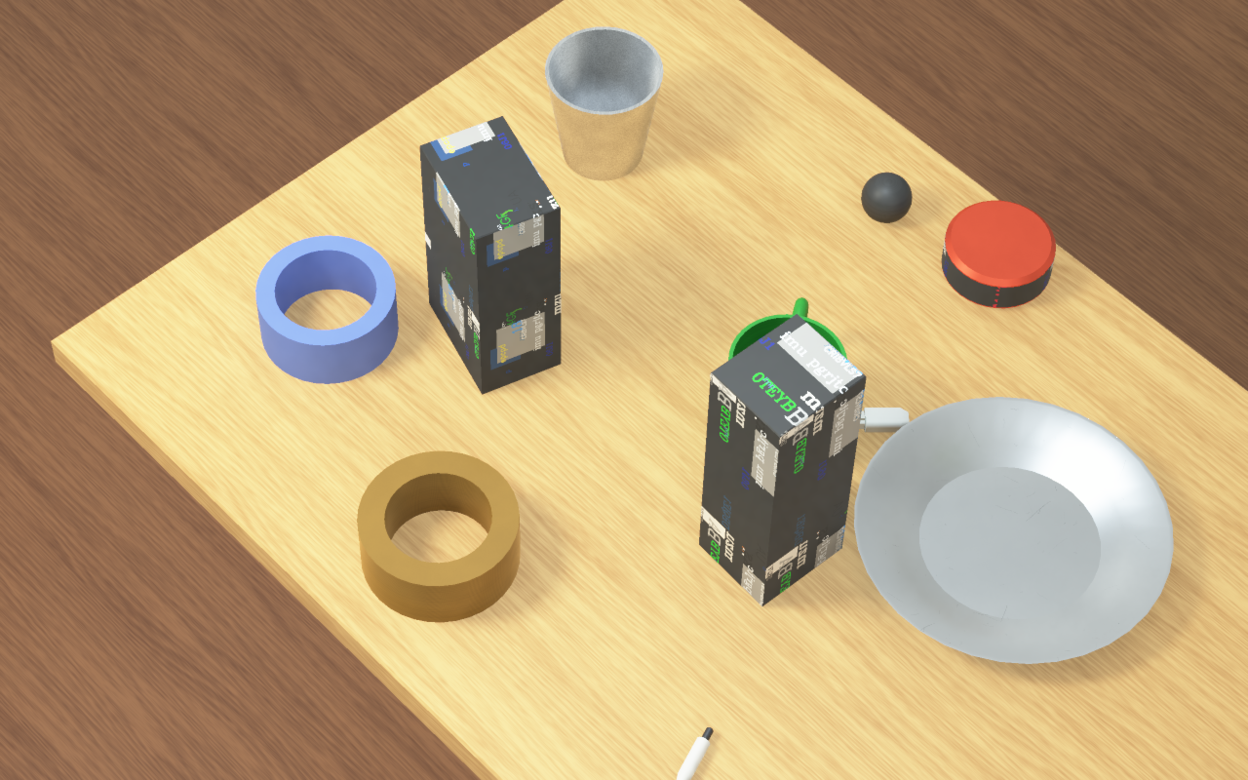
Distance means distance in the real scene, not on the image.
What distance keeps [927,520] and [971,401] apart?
0.331ft

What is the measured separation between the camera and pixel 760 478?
194.8 cm

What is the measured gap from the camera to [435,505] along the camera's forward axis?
6.884 ft

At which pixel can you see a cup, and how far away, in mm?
(607, 87), 2300 mm

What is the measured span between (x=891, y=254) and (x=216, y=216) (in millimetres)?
1045

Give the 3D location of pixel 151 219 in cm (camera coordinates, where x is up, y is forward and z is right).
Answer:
(18.0, 307.0, -50.0)

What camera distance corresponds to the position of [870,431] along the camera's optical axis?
2.147 meters

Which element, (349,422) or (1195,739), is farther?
(349,422)

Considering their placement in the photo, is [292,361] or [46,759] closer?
[292,361]

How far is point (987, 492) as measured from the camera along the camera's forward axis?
211.6 cm

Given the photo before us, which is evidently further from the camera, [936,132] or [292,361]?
[936,132]

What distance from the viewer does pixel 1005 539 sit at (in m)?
2.093

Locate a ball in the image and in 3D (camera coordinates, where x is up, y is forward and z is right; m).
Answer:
(886,197), at (0.149, 2.240, 0.203)

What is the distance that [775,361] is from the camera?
192.7cm

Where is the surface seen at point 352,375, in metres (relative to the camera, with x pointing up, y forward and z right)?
(0.011, 2.168, -0.203)

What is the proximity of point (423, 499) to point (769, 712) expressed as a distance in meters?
0.295

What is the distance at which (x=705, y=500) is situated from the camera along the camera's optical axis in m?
2.039

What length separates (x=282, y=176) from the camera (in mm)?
3108

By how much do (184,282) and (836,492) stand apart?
21.65 inches
